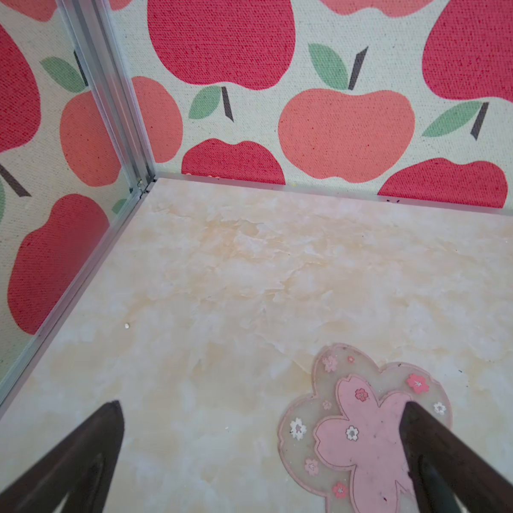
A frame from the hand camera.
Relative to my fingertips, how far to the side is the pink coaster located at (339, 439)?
Right 6 centimetres
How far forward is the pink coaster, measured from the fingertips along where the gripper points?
About 8 centimetres
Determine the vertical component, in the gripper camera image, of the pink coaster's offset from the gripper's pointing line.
Down 15 centimetres
